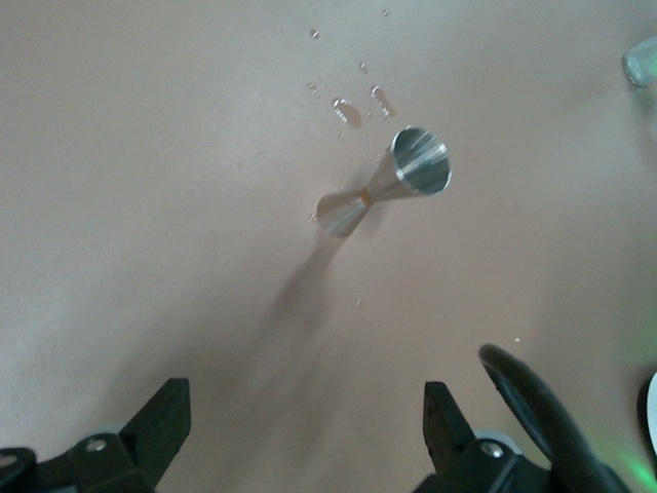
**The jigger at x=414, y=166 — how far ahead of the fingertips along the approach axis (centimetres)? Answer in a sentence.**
Projected onto the approach axis, the distance from the fingertips to the jigger at x=414, y=166 comes to 12.7 centimetres.

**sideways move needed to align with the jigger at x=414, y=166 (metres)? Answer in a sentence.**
The horizontal offset in the image from the tool tip to the jigger at x=414, y=166 is 0.068 metres to the right.

